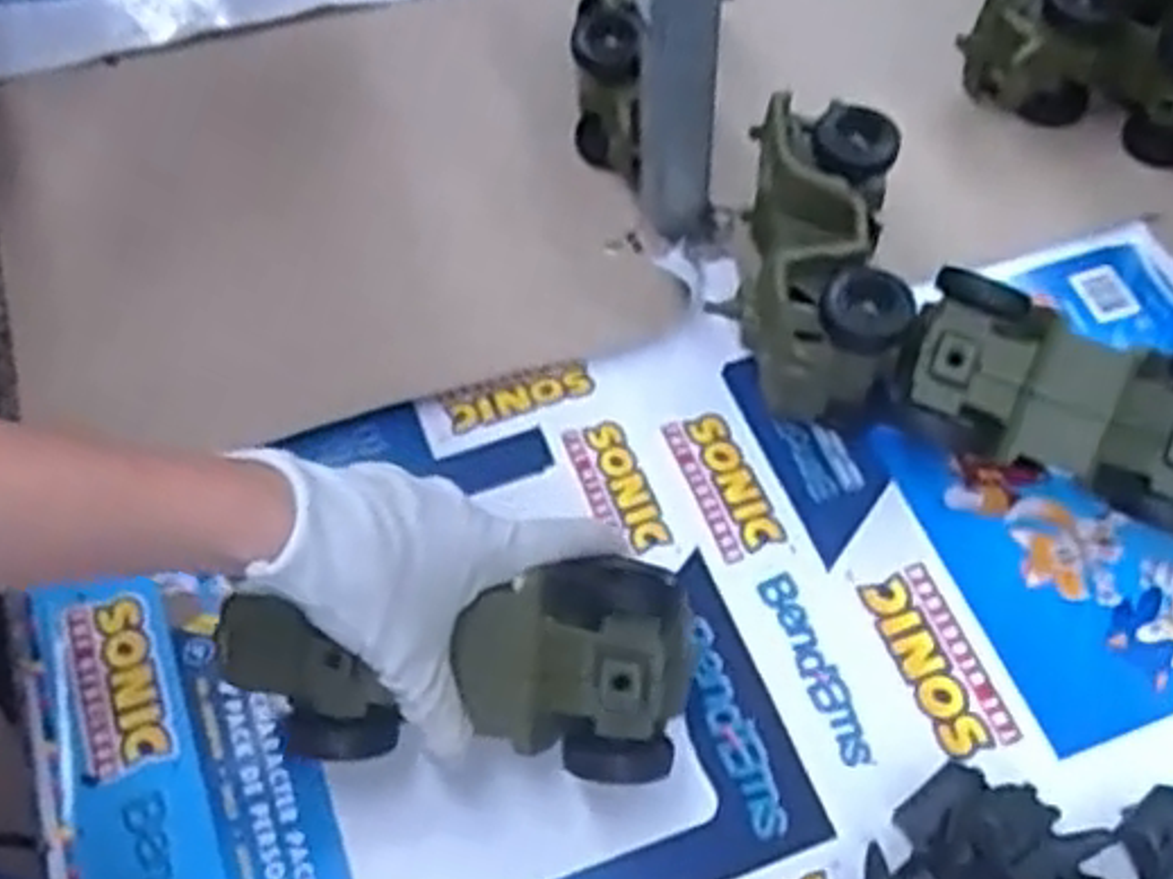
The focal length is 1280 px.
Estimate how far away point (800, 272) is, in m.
0.62
